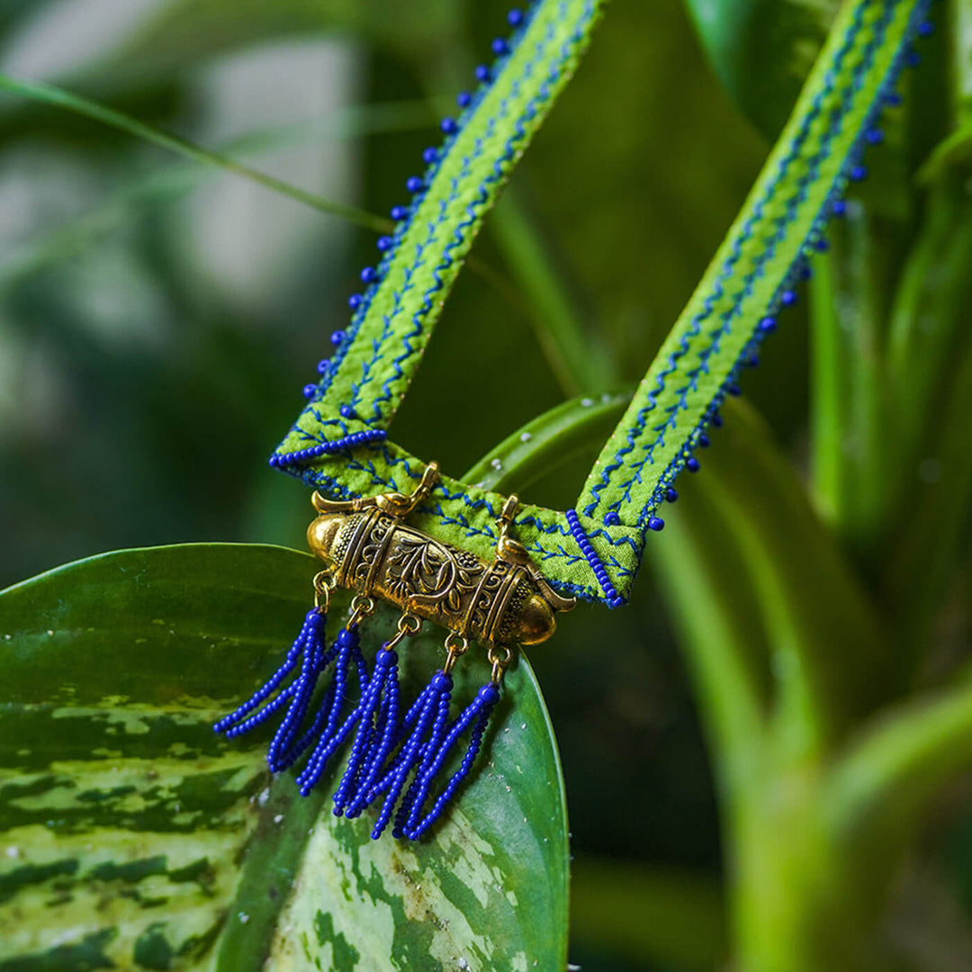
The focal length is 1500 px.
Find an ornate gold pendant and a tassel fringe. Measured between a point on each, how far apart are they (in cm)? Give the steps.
Ornate gold pendant: at (376, 707), depth ≈ 26.4 cm
Tassel fringe: at (373, 726), depth ≈ 26.4 cm
Offset in the image plane ≈ 0.3 cm
Depth offset = 26.4 - 26.4 = 0.0 cm
Distance = √(offset in the image plane² + depth offset²) = √(0.3² + 0.0²) = 0.3 cm
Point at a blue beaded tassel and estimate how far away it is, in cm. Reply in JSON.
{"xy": [292, 692], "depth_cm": 26.4}
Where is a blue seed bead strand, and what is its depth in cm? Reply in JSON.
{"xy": [365, 726], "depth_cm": 26.3}
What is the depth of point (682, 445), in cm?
27.3
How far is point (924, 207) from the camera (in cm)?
35.8
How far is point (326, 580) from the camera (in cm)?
26.6
